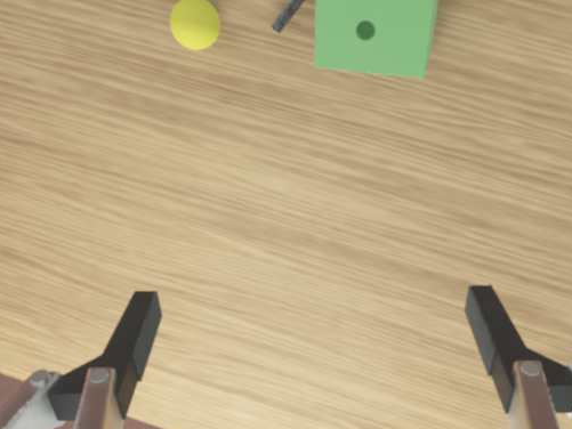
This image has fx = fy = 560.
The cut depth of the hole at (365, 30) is 0.9cm.
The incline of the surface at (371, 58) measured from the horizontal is 0°.
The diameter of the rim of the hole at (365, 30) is 1.5cm.
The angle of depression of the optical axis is 53°.
